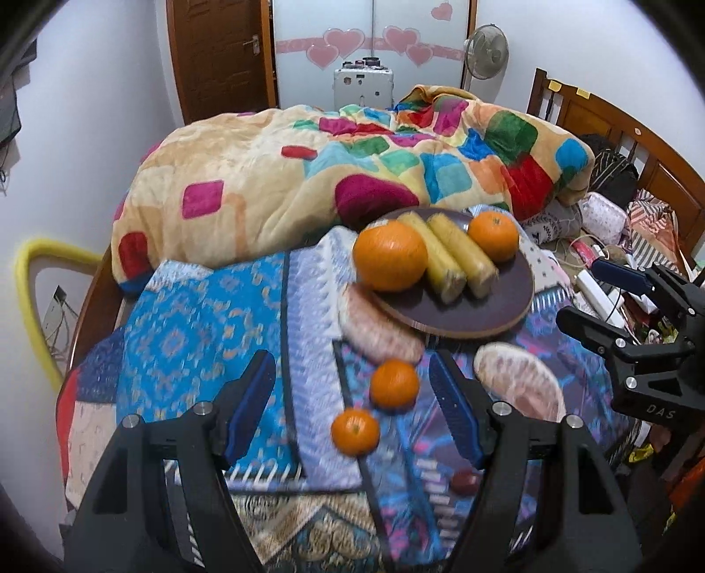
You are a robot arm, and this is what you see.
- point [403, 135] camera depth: 73.0 centimeters
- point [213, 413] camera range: 6.8 centimeters
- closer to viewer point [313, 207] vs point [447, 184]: point [313, 207]
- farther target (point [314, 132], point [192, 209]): point [314, 132]
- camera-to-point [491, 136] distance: 60.3 centimeters
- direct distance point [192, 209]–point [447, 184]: 52.2 centimeters
